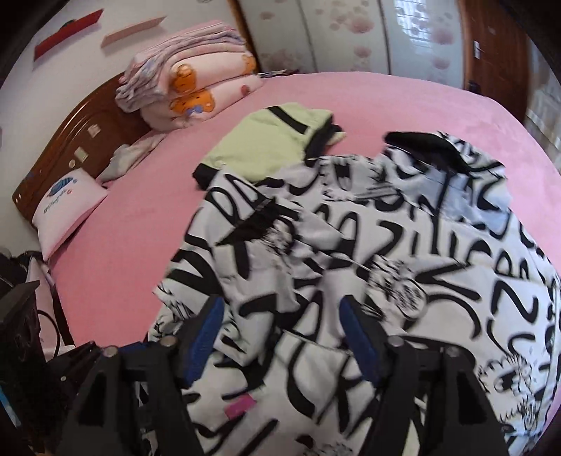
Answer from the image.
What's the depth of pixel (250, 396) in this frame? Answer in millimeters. 187
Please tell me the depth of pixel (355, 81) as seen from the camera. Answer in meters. 0.829
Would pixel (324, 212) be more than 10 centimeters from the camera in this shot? yes
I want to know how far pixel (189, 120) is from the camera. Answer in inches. 34.4
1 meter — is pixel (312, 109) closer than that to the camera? yes
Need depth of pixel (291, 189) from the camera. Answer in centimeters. 34.6
